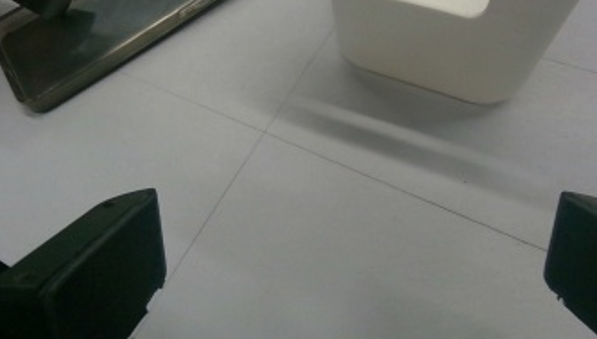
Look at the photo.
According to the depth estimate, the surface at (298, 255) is 16.3 centimetres from the camera.
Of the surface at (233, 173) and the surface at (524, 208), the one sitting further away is the surface at (233, 173).
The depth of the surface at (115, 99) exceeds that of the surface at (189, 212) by 3.6 centimetres.
